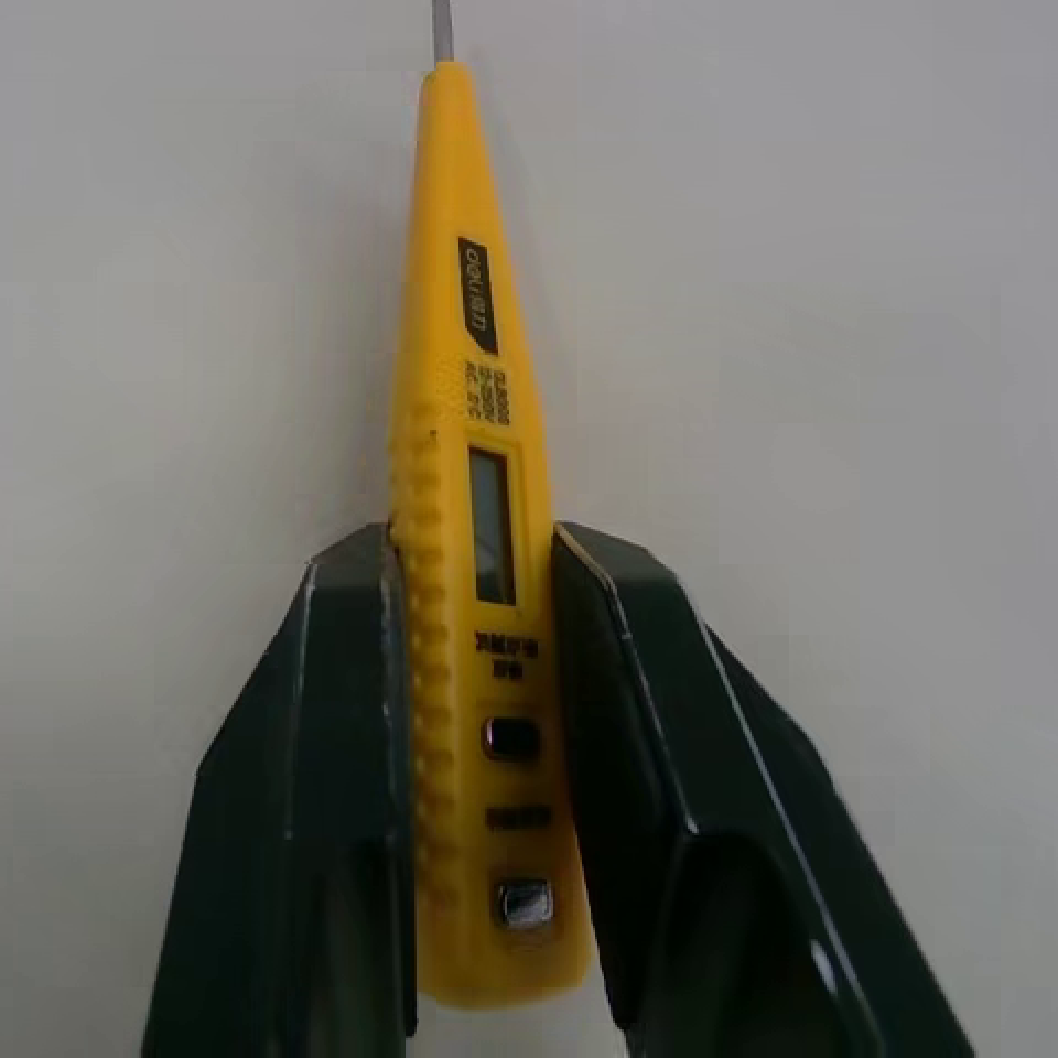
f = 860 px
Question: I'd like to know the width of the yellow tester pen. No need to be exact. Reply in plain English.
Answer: The breadth of the yellow tester pen is about 17 mm.

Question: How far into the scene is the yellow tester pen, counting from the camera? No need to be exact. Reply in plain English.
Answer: The yellow tester pen has a depth from the camera of 80 mm.

